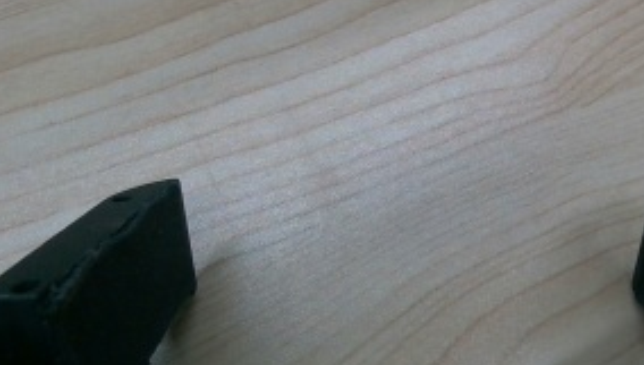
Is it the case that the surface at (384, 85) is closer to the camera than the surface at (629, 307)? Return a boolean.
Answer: False
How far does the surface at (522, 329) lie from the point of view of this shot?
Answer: 8.9cm.
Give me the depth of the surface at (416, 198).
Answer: 10.3cm.
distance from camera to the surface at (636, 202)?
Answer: 9.8cm.
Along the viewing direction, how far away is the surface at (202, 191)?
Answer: 10.8cm.
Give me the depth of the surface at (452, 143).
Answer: 10.8cm.
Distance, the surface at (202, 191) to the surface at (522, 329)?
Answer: 7.1cm.
